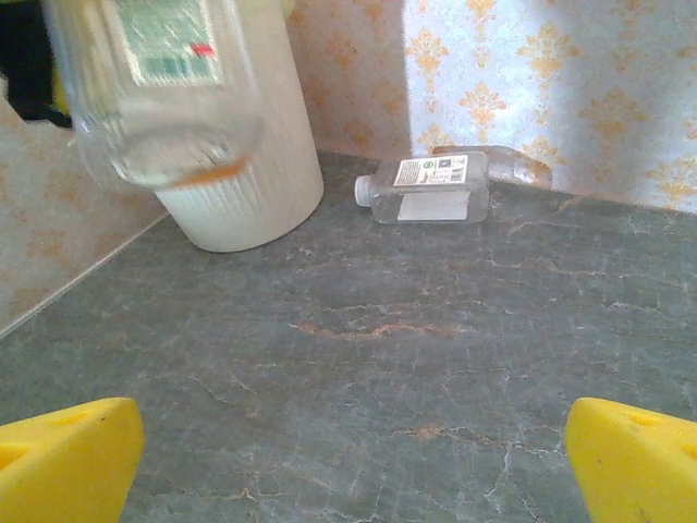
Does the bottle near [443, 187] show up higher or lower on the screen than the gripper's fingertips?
In the picture, the bottle near [443, 187] appears higher than the gripper's fingertips.

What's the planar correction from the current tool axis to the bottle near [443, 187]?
The in-plane displacement from the gripper axis to the bottle near [443, 187] amounts to 10.4 cm to the right and 7.0 cm down.

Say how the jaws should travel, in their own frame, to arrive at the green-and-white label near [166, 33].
Go 8.2 cm to the left, 8.0 cm up and 14.0 cm forward.

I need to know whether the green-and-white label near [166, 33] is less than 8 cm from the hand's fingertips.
No.

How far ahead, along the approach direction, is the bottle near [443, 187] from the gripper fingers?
About 40.8 cm, forward only.

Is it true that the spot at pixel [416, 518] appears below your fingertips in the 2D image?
Yes.

